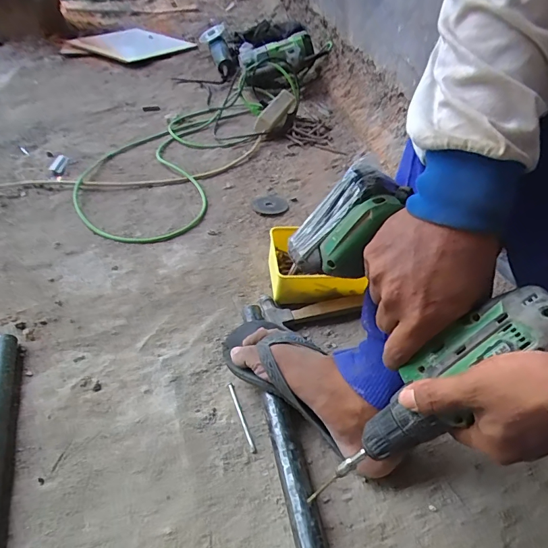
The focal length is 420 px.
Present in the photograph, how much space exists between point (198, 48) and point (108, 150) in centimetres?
80.9

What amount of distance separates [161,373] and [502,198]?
0.46 meters

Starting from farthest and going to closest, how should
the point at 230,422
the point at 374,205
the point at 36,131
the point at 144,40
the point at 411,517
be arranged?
the point at 144,40, the point at 36,131, the point at 230,422, the point at 411,517, the point at 374,205

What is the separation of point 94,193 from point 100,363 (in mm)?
440

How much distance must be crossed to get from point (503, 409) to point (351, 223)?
186mm

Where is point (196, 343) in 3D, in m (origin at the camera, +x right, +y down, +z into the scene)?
(-0.115, 0.103, 0.613)

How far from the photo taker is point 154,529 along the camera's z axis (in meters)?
0.43

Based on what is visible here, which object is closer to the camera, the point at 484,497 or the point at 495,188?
the point at 495,188

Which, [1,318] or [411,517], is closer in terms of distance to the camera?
[411,517]

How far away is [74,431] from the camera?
51.2 cm

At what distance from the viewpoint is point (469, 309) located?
31.6 cm

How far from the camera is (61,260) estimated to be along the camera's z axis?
2.387ft

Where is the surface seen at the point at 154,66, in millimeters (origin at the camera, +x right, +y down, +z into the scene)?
(-419, -730, 1459)

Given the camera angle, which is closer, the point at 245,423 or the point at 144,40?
the point at 245,423

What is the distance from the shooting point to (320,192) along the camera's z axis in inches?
35.54

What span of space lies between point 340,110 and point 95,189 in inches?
27.44

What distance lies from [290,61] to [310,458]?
3.766 ft

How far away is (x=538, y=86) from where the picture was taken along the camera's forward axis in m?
0.30

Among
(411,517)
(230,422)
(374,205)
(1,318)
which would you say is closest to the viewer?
(374,205)

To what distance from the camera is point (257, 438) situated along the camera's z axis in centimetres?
51.1

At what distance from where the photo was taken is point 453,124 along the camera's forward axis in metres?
0.31

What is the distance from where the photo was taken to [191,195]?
2.913ft

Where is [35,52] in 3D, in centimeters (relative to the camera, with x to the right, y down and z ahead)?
(-86.3, -80.2, 150.1)
